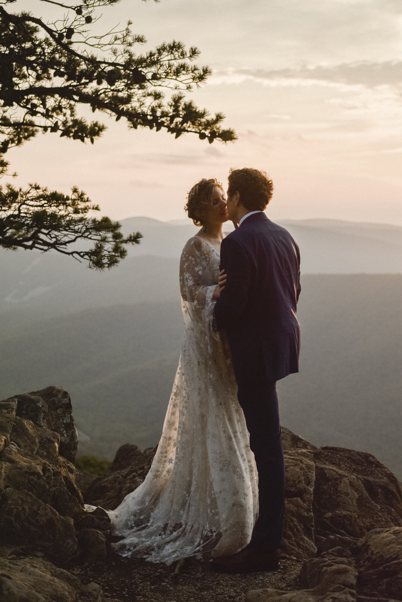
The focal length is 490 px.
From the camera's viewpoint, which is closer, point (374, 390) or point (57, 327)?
point (374, 390)

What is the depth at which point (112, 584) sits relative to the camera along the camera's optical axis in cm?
322

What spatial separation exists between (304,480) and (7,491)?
259cm

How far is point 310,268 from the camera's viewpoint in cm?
4306

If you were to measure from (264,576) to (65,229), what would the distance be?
3.80 metres

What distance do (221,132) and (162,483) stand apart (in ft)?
10.2

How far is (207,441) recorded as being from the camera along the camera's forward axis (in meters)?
3.64

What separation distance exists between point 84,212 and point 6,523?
3.28 m

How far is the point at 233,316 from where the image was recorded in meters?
3.06

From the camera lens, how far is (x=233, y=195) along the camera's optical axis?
3.18 metres

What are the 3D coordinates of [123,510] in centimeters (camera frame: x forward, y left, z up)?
(400, 64, -171)

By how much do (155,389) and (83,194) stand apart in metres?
21.1

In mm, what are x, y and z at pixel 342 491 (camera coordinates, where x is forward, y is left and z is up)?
(4555, -1317, -1773)

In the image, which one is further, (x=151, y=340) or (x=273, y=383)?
(x=151, y=340)

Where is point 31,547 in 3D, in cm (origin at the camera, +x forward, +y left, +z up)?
(326, 113, -164)

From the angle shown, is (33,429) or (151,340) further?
(151,340)

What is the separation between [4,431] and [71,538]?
1.04 metres

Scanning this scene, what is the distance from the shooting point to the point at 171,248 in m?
60.4

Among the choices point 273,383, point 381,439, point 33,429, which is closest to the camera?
point 273,383

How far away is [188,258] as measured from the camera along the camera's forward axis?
358cm

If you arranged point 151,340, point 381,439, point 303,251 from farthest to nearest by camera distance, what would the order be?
point 303,251, point 151,340, point 381,439

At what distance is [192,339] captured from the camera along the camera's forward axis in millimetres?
3742

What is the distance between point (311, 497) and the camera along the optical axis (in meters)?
4.38
